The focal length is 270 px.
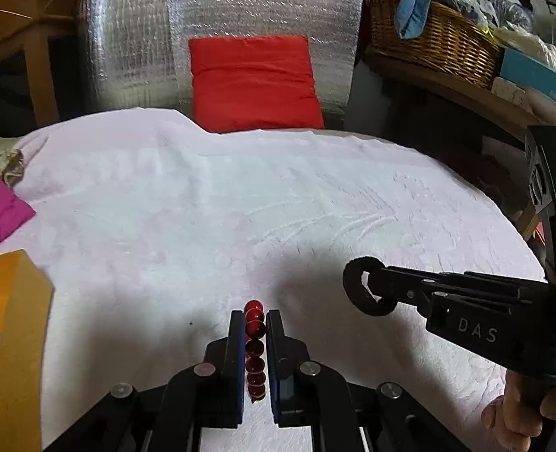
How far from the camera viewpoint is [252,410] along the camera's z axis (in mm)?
161

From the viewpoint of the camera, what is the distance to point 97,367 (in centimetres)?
16.3

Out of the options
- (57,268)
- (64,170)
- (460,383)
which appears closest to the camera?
(460,383)

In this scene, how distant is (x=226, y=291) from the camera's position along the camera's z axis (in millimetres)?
247

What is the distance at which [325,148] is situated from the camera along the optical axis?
1.824ft

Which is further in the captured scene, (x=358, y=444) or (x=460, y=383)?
(x=460, y=383)

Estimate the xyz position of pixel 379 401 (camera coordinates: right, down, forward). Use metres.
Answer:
(0.029, 0.047, 0.057)

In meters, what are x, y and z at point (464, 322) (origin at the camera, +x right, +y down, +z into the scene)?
(0.076, 0.036, 0.082)

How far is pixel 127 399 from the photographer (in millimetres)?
50

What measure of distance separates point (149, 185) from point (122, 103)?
2.216ft

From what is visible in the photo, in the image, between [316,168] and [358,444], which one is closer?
[358,444]

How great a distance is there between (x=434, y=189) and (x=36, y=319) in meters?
0.654

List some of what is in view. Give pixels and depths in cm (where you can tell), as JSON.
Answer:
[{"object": "wicker basket", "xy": [436, 35]}, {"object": "red bead bracelet", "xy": [255, 351]}, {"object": "red cushion", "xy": [254, 83], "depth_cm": 72.5}]

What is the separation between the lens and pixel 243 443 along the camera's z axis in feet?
0.459

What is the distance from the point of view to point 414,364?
0.637 feet

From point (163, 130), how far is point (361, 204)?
0.405 m

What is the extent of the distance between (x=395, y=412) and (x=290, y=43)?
38.94 inches

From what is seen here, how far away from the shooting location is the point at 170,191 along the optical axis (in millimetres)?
377
